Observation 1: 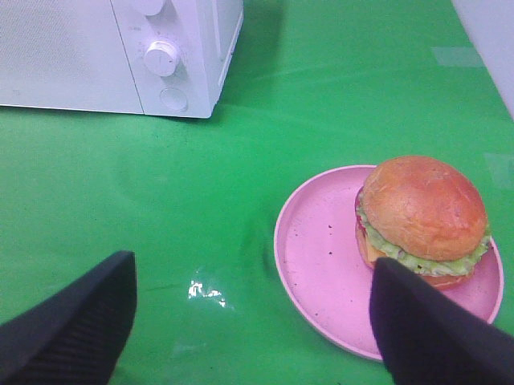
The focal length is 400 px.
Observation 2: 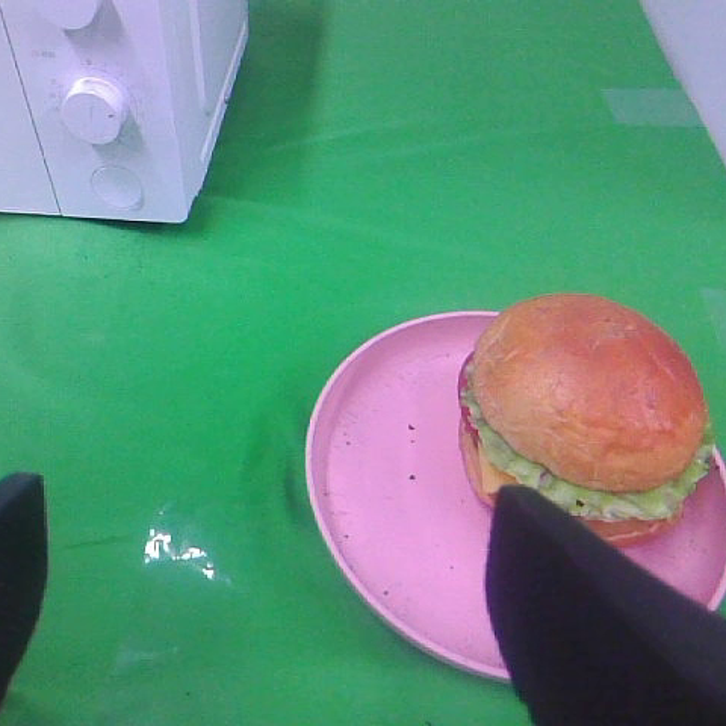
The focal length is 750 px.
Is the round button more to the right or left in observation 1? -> left
